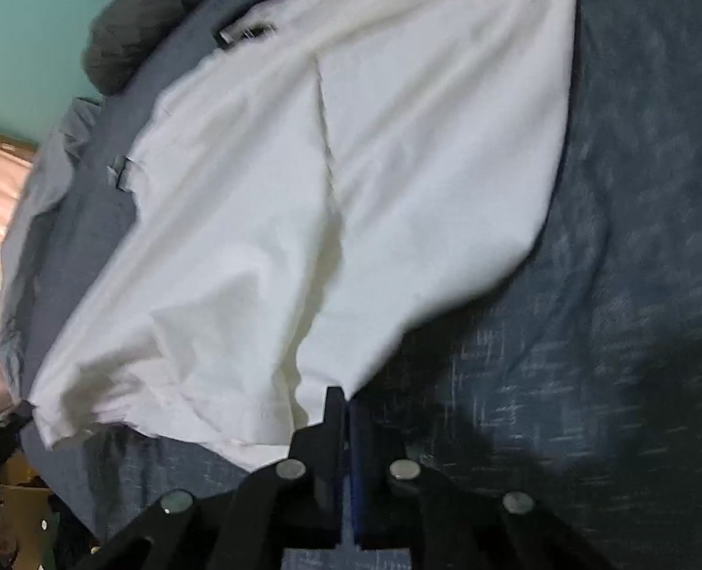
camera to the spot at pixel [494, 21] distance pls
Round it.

6 inches

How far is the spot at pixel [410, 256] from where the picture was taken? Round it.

5 inches

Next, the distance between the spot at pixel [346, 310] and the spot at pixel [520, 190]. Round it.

3 inches

